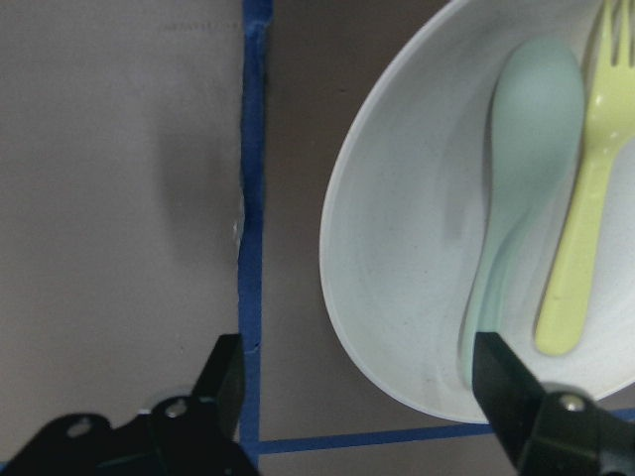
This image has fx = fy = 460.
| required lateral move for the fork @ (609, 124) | right |
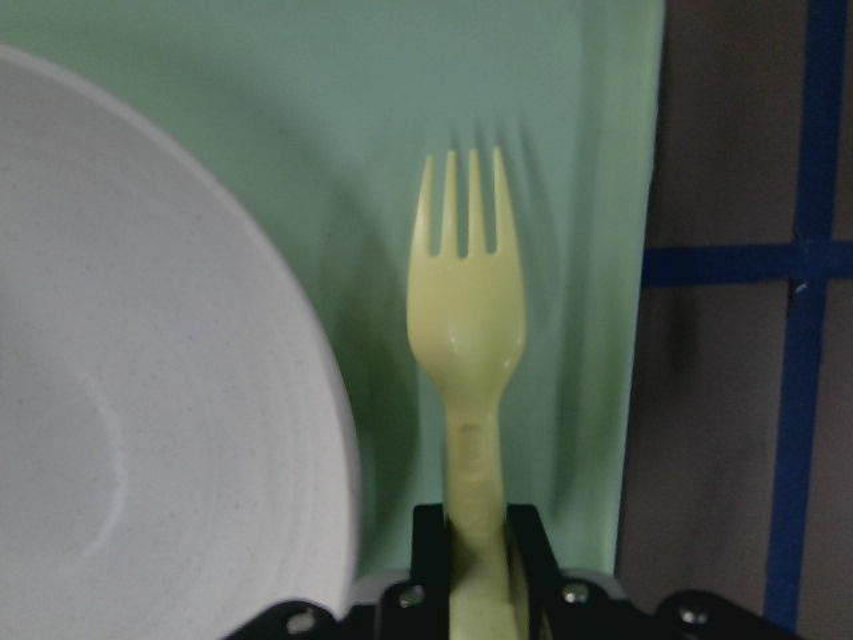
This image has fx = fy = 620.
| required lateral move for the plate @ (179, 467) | left |
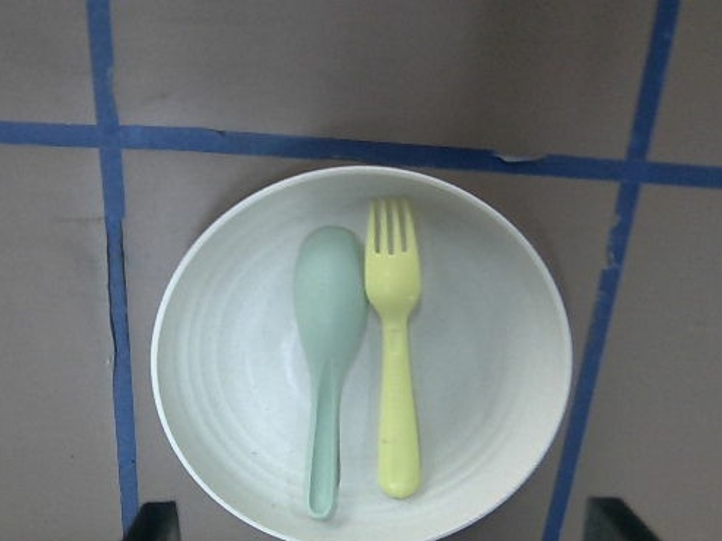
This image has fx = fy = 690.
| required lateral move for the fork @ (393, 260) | right |
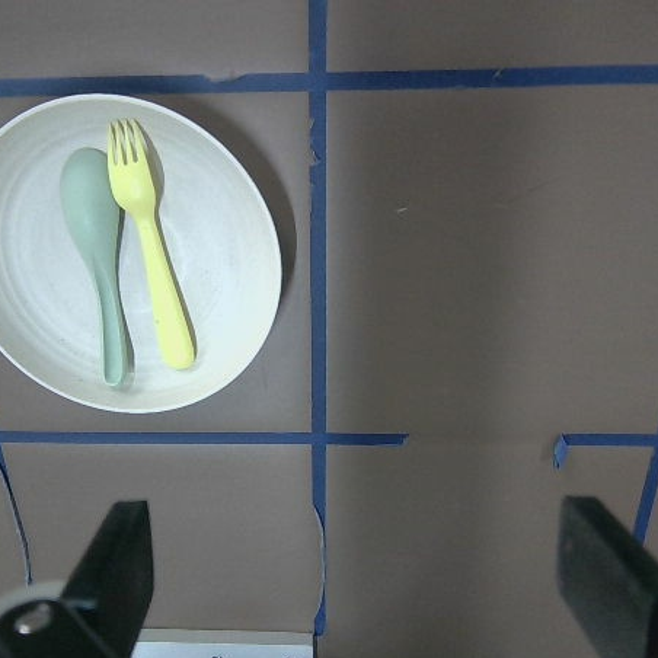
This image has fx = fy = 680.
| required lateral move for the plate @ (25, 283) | left |
